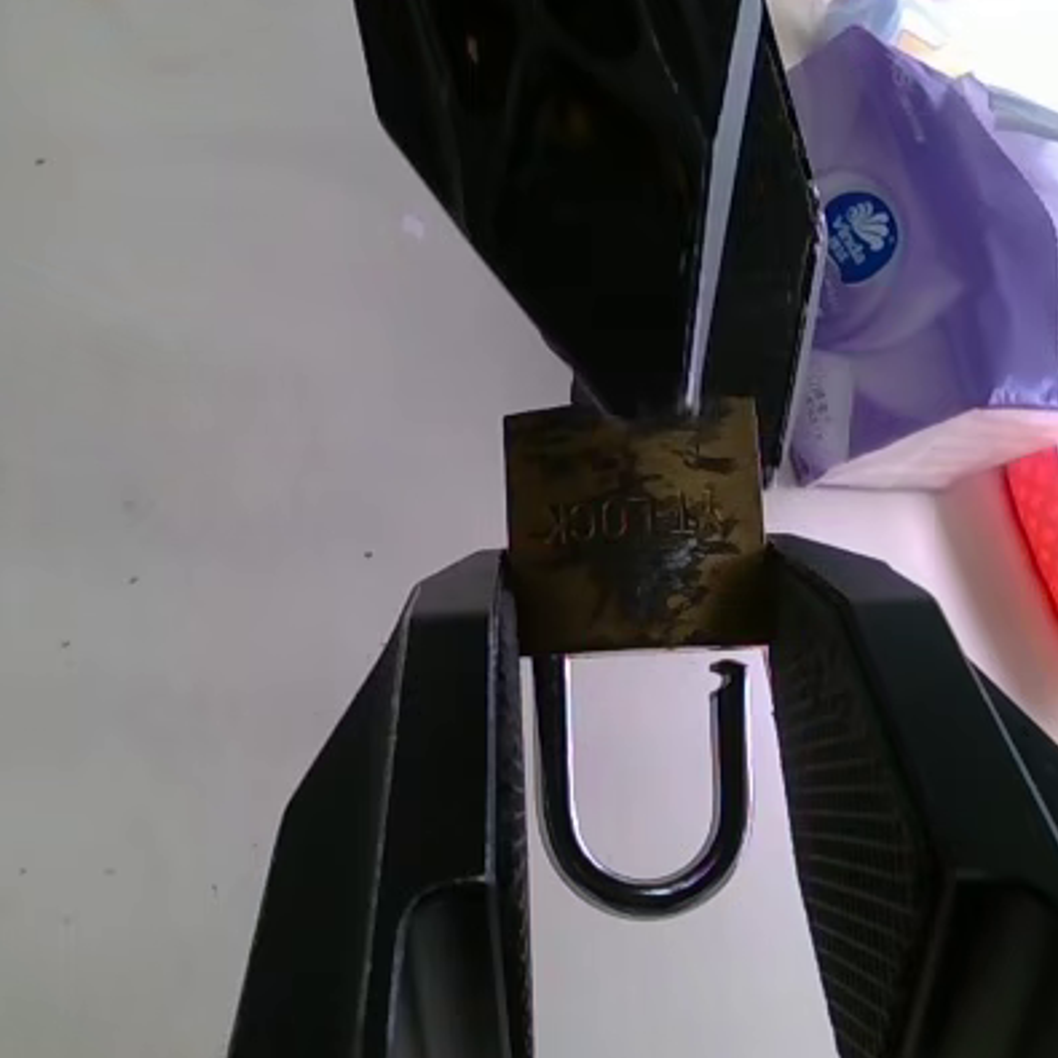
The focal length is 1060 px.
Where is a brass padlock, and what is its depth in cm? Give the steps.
Location: (633, 518)
Edge pixels: (510, 533), (762, 520)
Size in pixels = sqrt((762 - 510)**2 + (533 - 520)**2) = 252 px
Physical size ~ 2.3 cm
Depth = focal length * physical size / size in pixels = 1060 * 2.3 / 252 = 9.7 cm
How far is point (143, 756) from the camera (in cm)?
18.0
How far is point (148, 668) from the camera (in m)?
0.185
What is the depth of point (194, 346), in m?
0.212
